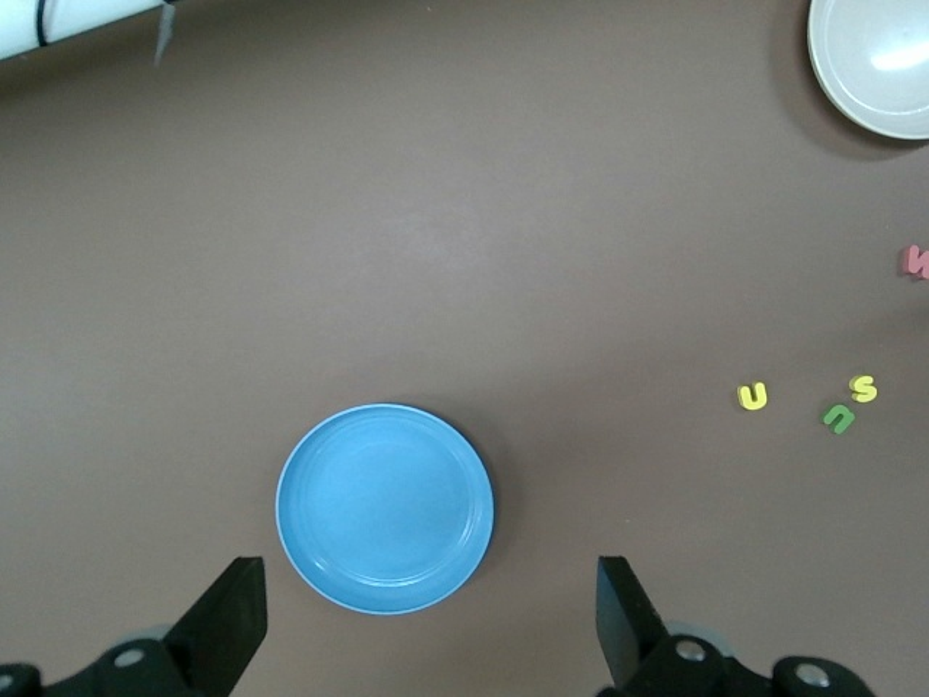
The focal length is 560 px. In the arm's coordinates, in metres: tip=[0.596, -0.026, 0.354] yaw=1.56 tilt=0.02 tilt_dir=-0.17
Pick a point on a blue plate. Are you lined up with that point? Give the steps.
Blue plate: at (385, 508)
Going straight down, the gripper lands at: (459, 378)
Gap right in the image ≈ -0.073 m
Gap up in the image ≈ -0.122 m
Image right, in the arm's axes = (cos(yaw), sin(yaw)) = (cos(1.56), sin(1.56)) = (0.011, 1.000)
Image up, in the arm's axes = (-sin(yaw), cos(yaw)) = (-1.000, 0.011)
Move = gap right · image right + gap up · image up = -0.073 · (0.011, 1.000) + (-0.122) · (-1.000, 0.011) = (0.121, -0.074) m
Target = tip + move = (0.596, -0.026) + (0.121, -0.074) = (0.717, -0.100) m
Distance to move = √(0.121² + (-0.074)²) = 0.142 m
Lined up (within 0.02 m)? 0.142 ≥ 0.02, so no
